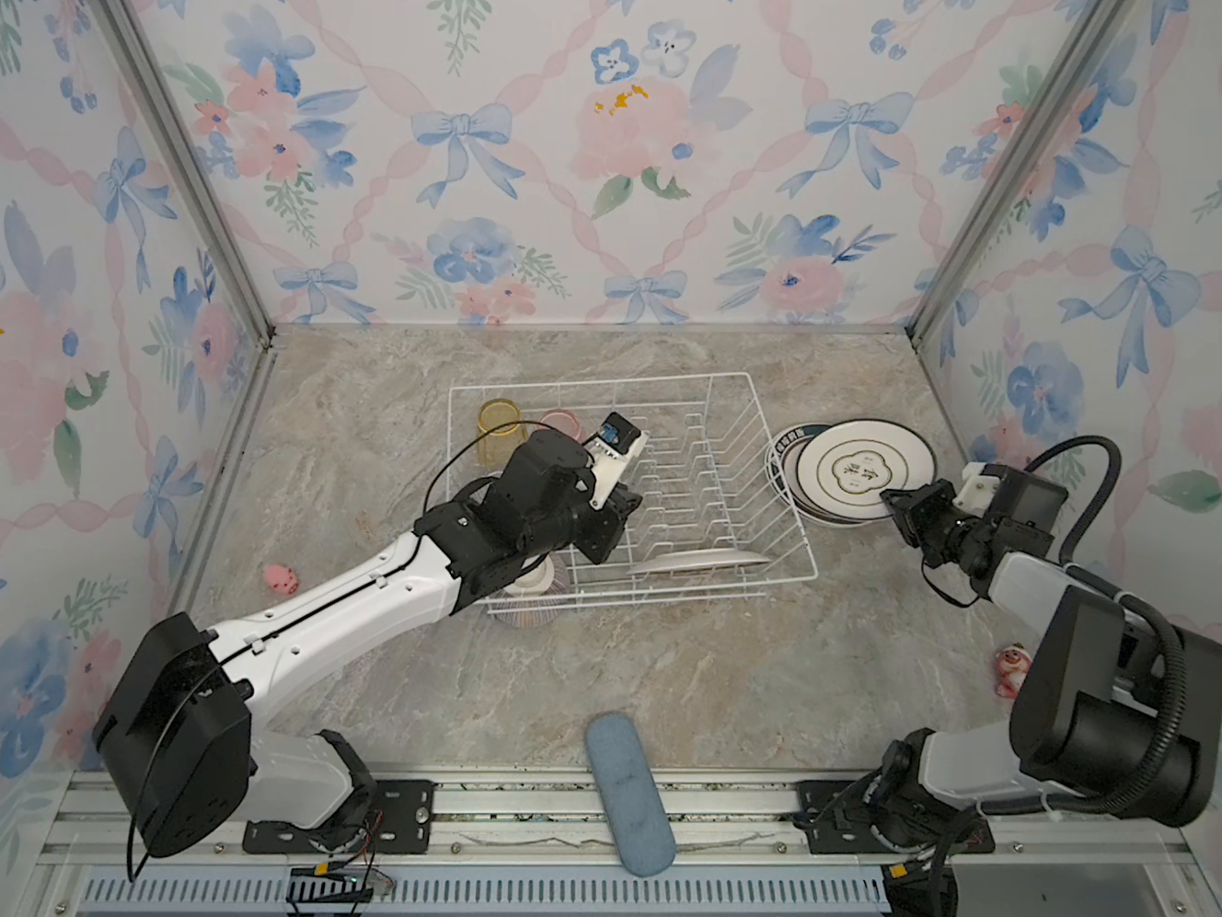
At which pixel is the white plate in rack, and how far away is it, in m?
(692, 557), 0.821 m
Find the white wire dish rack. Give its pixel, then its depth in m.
(721, 509), 0.980 m
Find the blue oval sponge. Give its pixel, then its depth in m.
(620, 767), 0.763 m
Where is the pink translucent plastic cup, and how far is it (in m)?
(559, 419), 0.968 m
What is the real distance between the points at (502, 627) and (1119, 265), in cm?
88.2
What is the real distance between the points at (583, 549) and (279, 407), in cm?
65.4
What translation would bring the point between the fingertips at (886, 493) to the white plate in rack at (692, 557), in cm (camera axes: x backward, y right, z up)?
10.7, -28.4, -6.1
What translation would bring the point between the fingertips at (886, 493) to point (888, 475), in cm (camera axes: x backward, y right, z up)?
-1.4, 1.0, 2.3
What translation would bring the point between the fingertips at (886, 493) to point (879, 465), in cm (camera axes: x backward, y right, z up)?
-3.1, 0.5, 3.6
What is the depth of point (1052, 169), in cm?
94.8
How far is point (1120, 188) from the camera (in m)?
0.831
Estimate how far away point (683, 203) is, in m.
1.073
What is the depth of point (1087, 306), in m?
0.885
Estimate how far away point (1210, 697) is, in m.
0.447
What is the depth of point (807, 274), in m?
1.191
